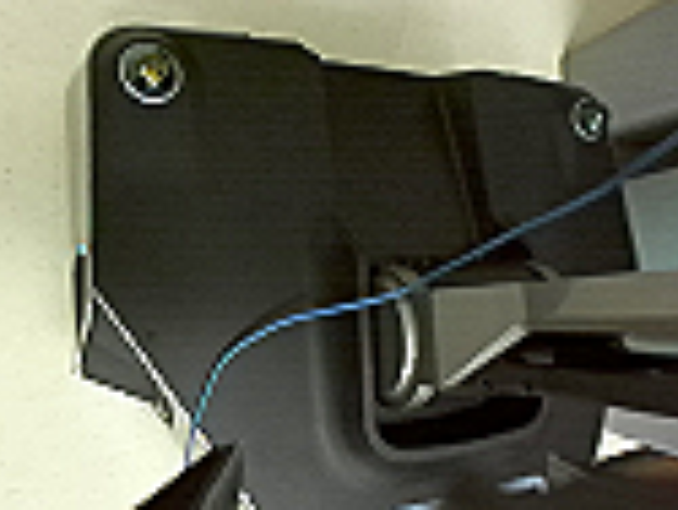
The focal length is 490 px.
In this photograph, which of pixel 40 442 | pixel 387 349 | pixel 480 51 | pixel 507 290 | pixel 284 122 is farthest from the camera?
pixel 480 51

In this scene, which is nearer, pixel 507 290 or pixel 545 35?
pixel 507 290

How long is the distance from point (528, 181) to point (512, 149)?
0.140ft

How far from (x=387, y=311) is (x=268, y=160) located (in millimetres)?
180

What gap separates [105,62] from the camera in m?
0.415

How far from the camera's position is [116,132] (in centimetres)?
41.3

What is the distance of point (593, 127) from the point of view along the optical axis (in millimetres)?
642

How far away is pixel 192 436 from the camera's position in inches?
15.57

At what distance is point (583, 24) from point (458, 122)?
703 millimetres

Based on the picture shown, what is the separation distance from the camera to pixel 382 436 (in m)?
0.440

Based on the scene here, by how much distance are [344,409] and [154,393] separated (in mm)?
178

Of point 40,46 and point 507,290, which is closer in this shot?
point 507,290

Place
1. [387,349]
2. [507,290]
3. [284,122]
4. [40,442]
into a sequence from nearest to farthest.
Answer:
[507,290]
[387,349]
[284,122]
[40,442]

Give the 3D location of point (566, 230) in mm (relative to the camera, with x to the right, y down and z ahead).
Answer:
(270, -29, 605)

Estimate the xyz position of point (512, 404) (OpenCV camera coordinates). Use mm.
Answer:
(177, 153, 517)

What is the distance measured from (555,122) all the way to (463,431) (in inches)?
15.65

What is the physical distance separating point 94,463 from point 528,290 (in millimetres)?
592

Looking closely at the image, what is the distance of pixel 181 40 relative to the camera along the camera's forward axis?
448 mm

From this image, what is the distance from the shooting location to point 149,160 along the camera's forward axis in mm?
420

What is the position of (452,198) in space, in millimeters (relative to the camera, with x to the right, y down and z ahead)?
(132, -66, 583)

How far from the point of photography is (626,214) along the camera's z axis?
2.169 feet

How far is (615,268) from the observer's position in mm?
631

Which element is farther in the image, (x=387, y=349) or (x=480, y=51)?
(x=480, y=51)
